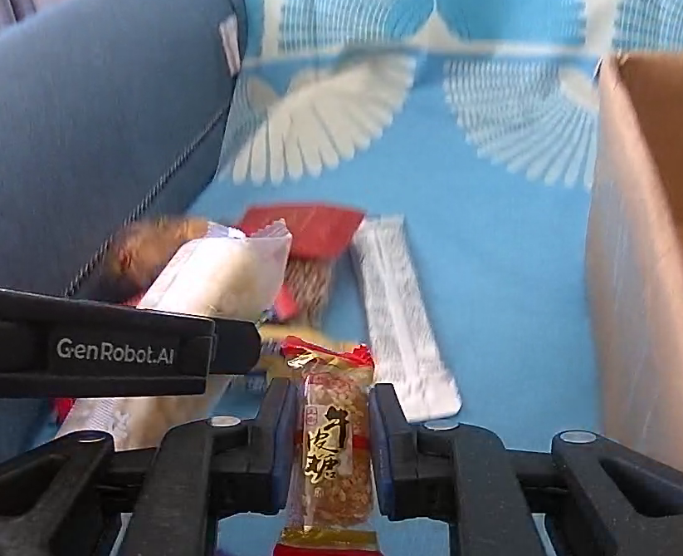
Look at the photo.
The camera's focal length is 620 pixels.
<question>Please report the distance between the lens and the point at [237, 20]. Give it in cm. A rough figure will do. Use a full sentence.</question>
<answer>The estimated depth of the point at [237, 20] from the camera is 55 centimeters.</answer>
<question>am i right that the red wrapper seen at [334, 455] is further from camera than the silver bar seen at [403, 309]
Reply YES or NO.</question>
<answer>NO.</answer>
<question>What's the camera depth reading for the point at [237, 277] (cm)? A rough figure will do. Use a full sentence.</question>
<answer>The point at [237, 277] lies at roughly 22 centimeters from the camera.</answer>
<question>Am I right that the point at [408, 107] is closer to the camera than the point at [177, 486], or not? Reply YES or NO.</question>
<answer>NO.</answer>
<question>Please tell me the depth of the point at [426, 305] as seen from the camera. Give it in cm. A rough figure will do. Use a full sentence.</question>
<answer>In this image, the depth of the point at [426, 305] is roughly 35 centimeters.</answer>
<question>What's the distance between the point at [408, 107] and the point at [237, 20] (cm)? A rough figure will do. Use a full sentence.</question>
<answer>The distance of the point at [408, 107] from the point at [237, 20] is about 19 centimeters.</answer>
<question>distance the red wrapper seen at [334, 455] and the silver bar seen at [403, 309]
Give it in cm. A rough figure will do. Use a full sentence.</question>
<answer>The straight-line distance between the red wrapper seen at [334, 455] and the silver bar seen at [403, 309] is 22 centimeters.</answer>
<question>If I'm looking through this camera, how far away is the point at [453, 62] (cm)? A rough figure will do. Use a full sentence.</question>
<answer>Seen from the camera, the point at [453, 62] lies at a depth of 49 centimeters.</answer>
